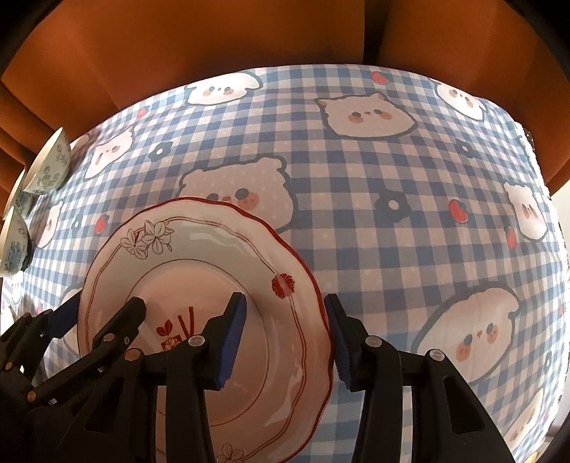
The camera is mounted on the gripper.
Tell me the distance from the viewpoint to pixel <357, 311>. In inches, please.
Approximately 4.9 in.
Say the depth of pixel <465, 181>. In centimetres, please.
Approximately 14.9 cm.
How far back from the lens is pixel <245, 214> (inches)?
Approximately 4.7 in.
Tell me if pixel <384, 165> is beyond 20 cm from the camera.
No.
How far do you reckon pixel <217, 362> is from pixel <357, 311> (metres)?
Approximately 0.090 m.
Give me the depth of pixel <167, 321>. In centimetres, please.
Approximately 13.5 cm.
